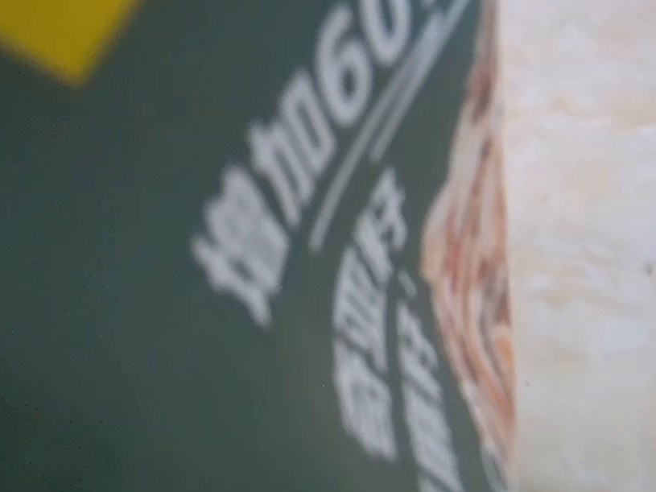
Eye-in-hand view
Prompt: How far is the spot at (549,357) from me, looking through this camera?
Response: 0.169 metres

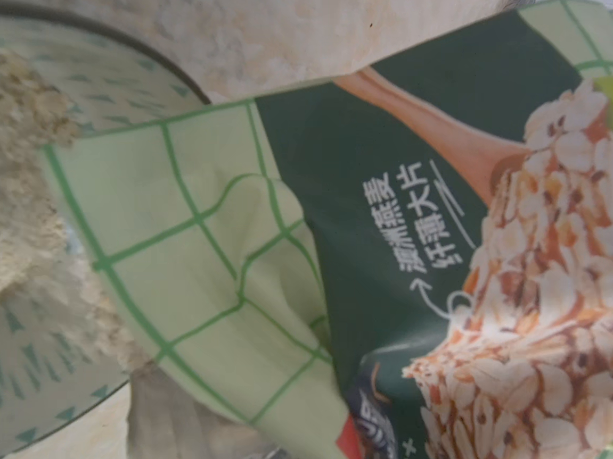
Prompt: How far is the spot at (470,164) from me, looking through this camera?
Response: 0.082 metres

